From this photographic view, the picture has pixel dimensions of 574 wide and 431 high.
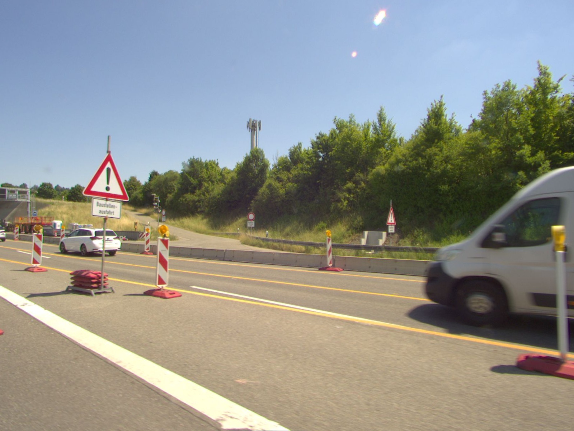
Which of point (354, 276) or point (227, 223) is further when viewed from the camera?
point (227, 223)

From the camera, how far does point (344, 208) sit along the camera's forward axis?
31022mm

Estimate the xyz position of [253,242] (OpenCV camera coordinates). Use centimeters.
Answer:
(-310, 239, 3163)

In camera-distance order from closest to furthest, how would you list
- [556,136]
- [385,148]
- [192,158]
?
[556,136]
[385,148]
[192,158]

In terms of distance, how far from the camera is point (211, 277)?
11.3 m

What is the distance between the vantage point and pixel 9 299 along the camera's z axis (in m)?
7.11

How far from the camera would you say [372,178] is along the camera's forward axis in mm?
29663

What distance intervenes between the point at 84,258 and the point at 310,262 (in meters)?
11.0

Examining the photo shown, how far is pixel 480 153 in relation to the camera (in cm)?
2324

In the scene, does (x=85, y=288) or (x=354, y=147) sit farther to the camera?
(x=354, y=147)

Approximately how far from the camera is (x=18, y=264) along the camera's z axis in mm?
13167

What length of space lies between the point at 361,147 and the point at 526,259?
97.2 feet

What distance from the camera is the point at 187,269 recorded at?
1327 centimetres

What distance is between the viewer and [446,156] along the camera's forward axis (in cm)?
2608

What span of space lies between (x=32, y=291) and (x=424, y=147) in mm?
25829

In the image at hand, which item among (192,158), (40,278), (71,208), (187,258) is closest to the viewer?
(40,278)

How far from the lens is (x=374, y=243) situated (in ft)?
84.8

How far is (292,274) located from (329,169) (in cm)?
2608

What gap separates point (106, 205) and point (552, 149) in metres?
26.7

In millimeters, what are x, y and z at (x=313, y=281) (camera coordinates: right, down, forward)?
(792, 1944, 10876)

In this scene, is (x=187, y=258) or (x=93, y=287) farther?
(x=187, y=258)

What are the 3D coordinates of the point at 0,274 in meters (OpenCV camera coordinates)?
(-9.01, 1.77, 10.49)

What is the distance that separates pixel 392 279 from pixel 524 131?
672 inches
